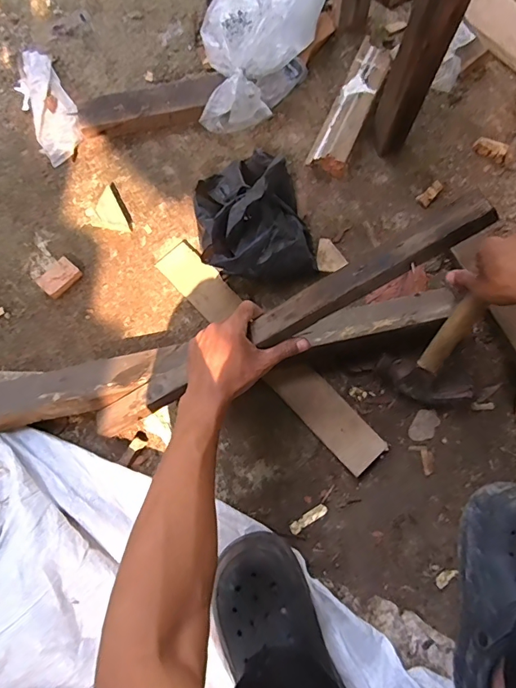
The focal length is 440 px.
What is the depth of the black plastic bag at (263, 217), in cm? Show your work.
Edge pixels: (258, 150), (258, 282)
Real size ~ 19.6 cm
Size in the image = 282 - 150 = 132 px
Depth = focal length * real size / size in the image = 440 * 19.6 / 132 = 65.3 cm
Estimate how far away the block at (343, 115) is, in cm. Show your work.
Edge pixels: (382, 48), (324, 171)
Real size ~ 23.2 cm
Size in the image = sqrt((382 - 324)**2 + (171 - 48)**2) = 136 px
Depth = focal length * real size / size in the image = 440 * 23.2 / 136 = 75.1 cm
